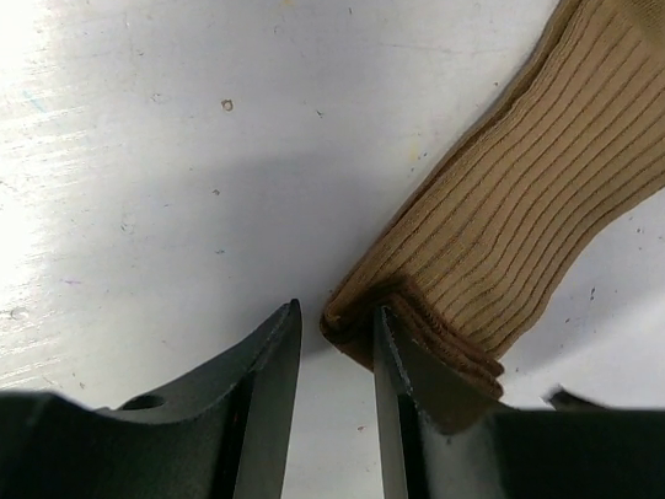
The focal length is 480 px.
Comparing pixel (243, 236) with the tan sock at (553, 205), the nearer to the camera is pixel (243, 236).
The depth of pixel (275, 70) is 125 mm.
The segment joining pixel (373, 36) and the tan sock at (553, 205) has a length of 87 mm.
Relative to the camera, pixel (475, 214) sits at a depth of 156 mm.
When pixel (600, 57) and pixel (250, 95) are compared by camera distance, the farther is pixel (600, 57).
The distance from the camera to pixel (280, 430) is 111 mm.
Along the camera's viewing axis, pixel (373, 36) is 130 mm out.
